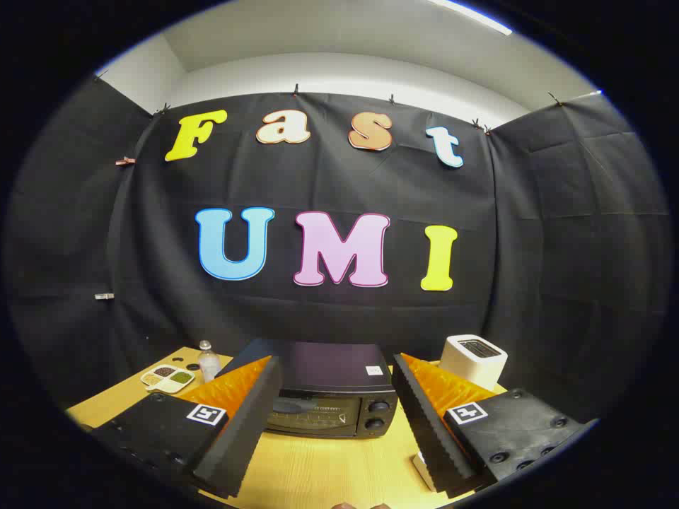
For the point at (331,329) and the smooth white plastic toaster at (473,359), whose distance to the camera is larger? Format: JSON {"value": "point at (331,329)"}
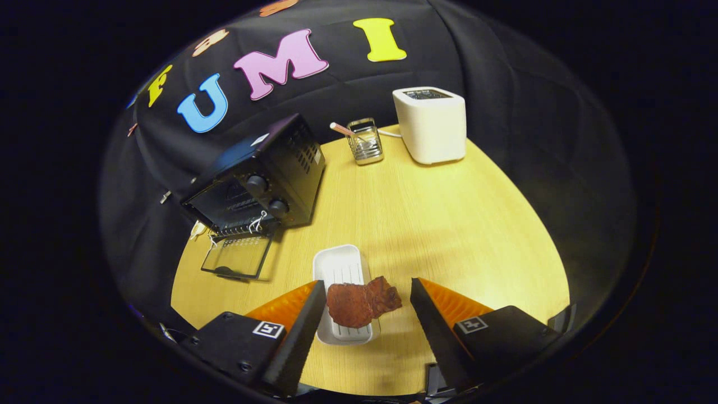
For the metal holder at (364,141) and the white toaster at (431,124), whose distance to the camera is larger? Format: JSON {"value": "metal holder"}
